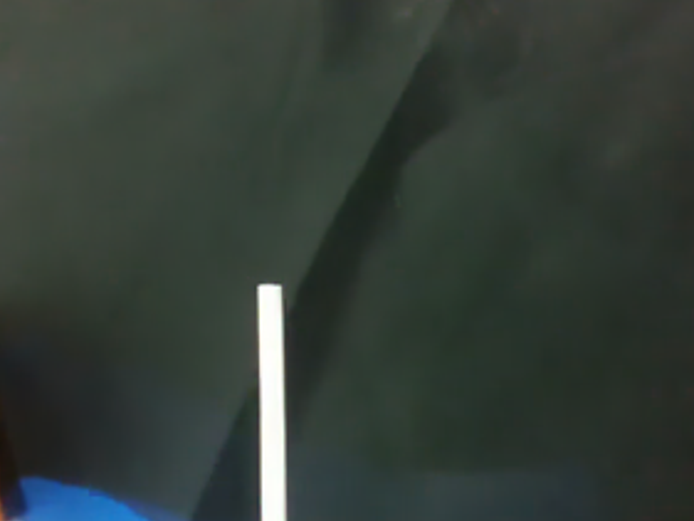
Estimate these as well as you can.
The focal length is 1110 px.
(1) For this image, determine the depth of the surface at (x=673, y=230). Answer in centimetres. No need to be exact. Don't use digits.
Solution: thirty-five centimetres
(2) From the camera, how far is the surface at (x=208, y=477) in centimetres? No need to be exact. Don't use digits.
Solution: thirty-four centimetres
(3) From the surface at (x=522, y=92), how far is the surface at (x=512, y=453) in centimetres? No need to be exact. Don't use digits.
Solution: eleven centimetres
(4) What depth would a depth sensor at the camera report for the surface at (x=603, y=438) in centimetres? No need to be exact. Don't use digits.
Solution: thirty-four centimetres
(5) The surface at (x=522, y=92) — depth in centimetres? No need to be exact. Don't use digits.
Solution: thirty-five centimetres
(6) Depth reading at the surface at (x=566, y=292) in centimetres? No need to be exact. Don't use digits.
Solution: thirty-four centimetres
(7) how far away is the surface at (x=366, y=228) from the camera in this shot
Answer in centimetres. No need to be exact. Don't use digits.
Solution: thirty-four centimetres
